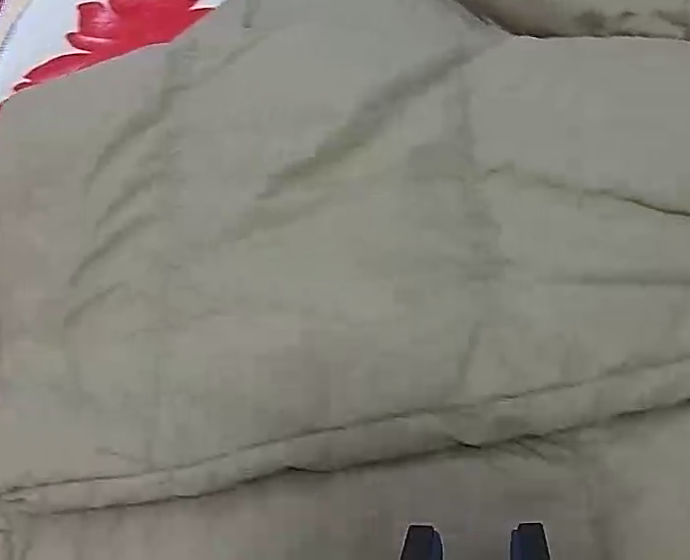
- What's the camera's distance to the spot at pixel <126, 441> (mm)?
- 163 millimeters
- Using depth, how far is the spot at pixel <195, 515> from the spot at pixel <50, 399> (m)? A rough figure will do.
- 0.06 meters
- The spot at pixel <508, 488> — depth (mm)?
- 149 millimeters
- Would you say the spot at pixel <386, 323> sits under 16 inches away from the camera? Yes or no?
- yes
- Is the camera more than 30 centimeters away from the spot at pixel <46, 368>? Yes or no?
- no
